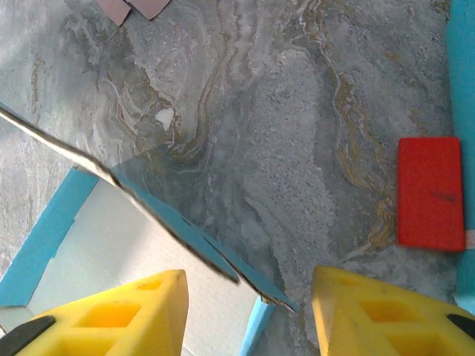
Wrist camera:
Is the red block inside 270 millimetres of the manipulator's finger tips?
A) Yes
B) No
A) Yes
